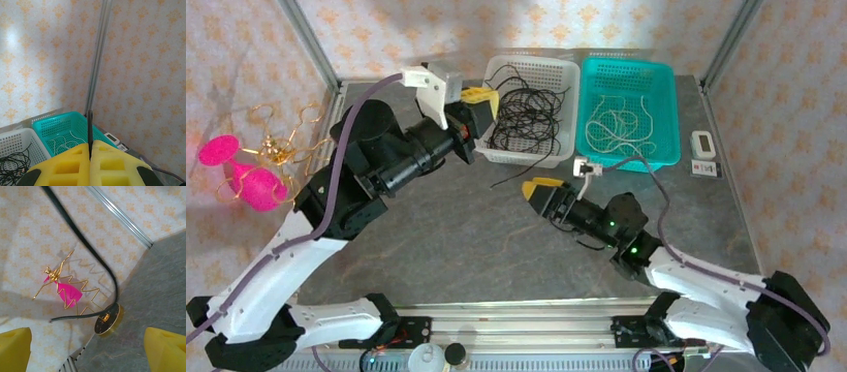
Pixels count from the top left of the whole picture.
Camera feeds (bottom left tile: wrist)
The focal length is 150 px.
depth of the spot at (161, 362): 7.5 cm
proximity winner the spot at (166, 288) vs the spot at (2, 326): The spot at (166, 288)
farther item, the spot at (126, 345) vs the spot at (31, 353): The spot at (31, 353)
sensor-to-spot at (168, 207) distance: 63.1 cm
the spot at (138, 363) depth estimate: 38.5 cm
